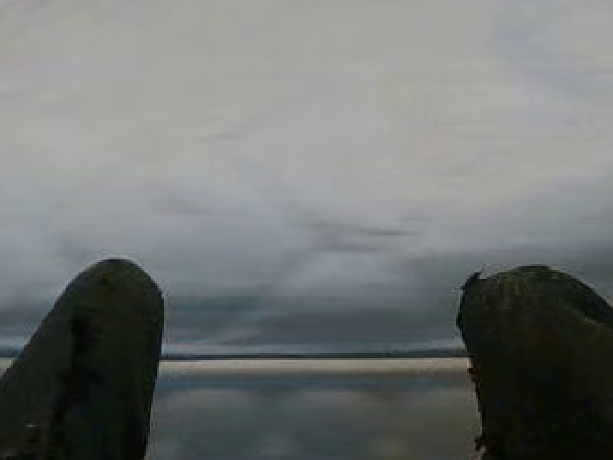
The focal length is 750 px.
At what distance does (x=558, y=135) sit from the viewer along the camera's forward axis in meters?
0.462

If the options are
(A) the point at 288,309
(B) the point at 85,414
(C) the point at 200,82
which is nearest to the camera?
(B) the point at 85,414

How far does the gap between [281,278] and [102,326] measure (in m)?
0.342

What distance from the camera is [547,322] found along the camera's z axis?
8.4 cm

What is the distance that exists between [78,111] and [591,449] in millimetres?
494

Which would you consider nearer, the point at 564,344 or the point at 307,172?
the point at 564,344

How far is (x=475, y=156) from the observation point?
1.495ft

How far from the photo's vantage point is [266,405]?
1.479 feet

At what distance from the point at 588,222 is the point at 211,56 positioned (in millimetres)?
300

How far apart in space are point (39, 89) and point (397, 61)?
0.262m

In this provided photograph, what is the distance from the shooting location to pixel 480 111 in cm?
48.8

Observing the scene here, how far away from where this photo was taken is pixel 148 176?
1.496 feet

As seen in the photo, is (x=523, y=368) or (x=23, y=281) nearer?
(x=523, y=368)

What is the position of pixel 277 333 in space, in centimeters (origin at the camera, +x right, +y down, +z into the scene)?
(-1.7, 5.9, 42.7)

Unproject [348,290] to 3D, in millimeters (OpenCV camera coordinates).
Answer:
(23, 35, 422)

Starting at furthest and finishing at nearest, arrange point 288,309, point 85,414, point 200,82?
point 200,82 > point 288,309 > point 85,414

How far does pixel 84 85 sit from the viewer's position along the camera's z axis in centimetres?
54.3

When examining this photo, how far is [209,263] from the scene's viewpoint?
42.3 cm

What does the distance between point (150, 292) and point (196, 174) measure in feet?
1.183

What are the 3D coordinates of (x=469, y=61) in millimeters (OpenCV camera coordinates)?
(114, -118, 537)

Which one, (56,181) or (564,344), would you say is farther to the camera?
(56,181)

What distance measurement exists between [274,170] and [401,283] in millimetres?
103

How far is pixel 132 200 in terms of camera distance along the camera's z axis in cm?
44.4
